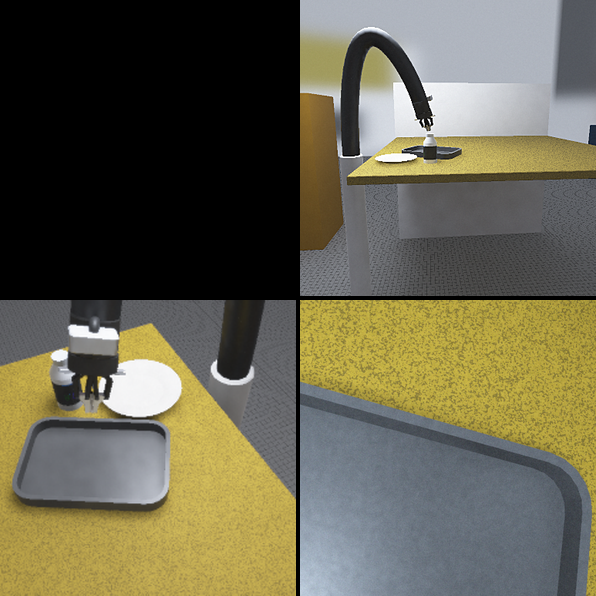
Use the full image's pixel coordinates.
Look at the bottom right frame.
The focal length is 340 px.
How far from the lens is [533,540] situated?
0.834ft

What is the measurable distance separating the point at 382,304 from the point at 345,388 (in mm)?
80

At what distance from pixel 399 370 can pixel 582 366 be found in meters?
0.164

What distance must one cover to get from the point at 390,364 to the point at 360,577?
0.156m

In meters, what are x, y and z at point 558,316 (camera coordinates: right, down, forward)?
(0.101, -0.121, 0.320)

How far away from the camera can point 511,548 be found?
0.249m

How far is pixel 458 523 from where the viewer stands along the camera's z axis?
24.4 cm

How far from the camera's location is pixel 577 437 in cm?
29.1

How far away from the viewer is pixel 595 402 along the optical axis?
0.305 metres

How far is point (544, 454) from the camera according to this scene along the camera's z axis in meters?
0.250

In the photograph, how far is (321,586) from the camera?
0.698 ft

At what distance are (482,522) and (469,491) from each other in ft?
0.078

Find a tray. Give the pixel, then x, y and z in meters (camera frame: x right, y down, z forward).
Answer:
(406, 521), at (-0.029, 0.050, 0.236)

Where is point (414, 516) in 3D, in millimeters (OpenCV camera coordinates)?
(-23, 48, 238)

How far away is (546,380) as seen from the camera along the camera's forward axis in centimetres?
29.8
